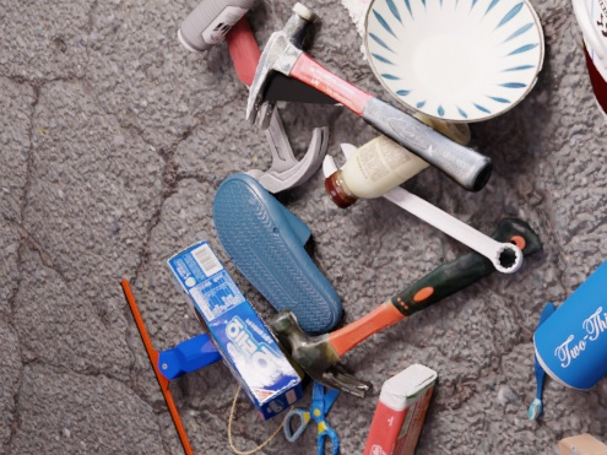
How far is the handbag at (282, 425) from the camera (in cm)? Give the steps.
Edges: (231, 400), (306, 429)
Physical span ≈ 9.8 cm
Span in pixels = √((306 - 231)² + (429 - 400)²) = 80 px
Focal length ≈ 1130 px
Depth = focal length × physical span / span in pixels = 1130 × 9.8 / 80 = 138.4 cm
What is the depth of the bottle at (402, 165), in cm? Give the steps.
Edges: (336, 205), (464, 124)
Physical span ≈ 15.9 cm
Span in pixels = √((464 - 336)² + (205 - 124)²) = 151 px
Depth = focal length × physical span / span in pixels = 1130 × 15.9 / 151 = 119.0 cm
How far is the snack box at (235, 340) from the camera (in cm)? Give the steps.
Edges: (183, 249), (288, 409)
Physical span ≈ 22.5 cm
Span in pixels = √((288 - 183)² + (409 - 249)²) = 191 px
Depth = focal length × physical span / span in pixels = 1130 × 22.5 / 191 = 133.1 cm
